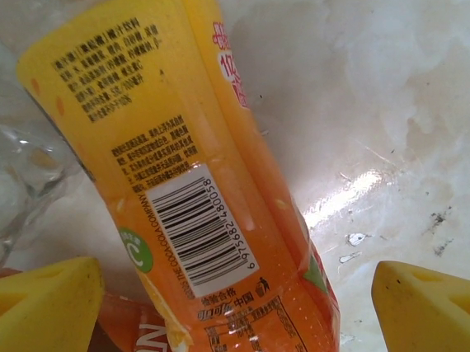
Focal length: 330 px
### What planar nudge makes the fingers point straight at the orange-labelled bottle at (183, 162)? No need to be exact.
left 14 millimetres, up 35 millimetres

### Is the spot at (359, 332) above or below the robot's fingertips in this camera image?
below

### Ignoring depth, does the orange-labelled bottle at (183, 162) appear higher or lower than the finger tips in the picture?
higher

